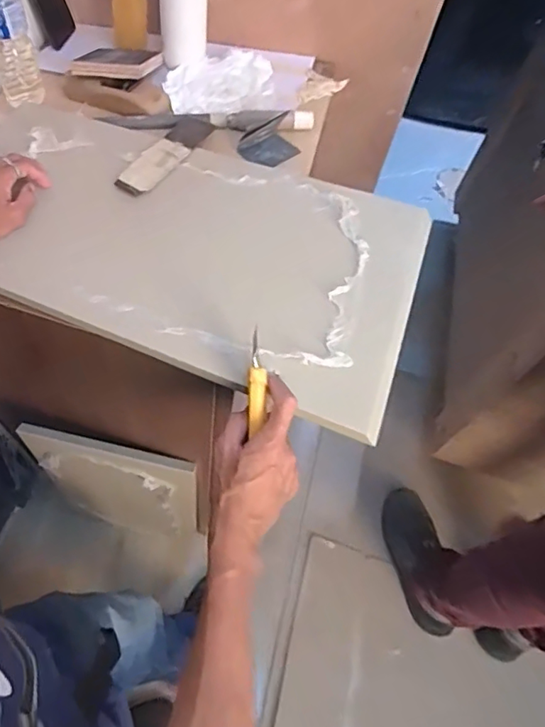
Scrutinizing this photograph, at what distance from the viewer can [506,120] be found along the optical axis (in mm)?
1677

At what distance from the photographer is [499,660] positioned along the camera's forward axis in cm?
140.9

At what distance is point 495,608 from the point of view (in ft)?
3.545

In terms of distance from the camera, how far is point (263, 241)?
620 millimetres

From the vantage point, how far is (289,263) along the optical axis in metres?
0.607

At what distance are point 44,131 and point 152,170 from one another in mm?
164

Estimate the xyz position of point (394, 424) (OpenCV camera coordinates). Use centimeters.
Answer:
(29.4, 13.0, 161.6)

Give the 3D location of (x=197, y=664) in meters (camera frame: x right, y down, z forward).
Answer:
(-0.067, 0.213, 0.430)

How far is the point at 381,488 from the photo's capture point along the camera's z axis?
5.106ft

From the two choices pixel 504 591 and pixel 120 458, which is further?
pixel 504 591

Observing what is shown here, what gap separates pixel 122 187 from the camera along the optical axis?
64.1 centimetres

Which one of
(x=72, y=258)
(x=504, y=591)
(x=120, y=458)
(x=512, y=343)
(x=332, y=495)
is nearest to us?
(x=72, y=258)

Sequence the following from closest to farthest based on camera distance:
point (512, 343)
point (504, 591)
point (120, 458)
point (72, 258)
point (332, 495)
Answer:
point (72, 258) → point (120, 458) → point (504, 591) → point (512, 343) → point (332, 495)

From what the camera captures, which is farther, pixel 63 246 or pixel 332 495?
pixel 332 495

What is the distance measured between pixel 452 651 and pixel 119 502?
0.818 m

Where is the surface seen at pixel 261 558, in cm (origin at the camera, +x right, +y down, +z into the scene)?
(-6.3, 44.2, 140.3)

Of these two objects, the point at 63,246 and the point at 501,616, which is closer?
the point at 63,246

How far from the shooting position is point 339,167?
3.256 ft

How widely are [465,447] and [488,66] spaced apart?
164.5 centimetres

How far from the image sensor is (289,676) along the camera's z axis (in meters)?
1.313

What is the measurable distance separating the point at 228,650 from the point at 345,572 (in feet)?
3.384

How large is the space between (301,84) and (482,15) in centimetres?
164.7

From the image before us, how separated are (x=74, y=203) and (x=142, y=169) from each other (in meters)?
0.105
